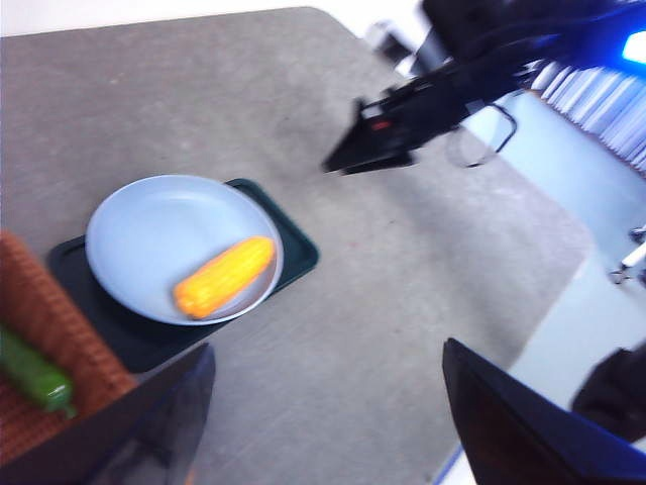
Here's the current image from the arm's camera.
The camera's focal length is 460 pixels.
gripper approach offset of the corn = 0.353 meters
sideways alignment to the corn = Left 0.117 meters
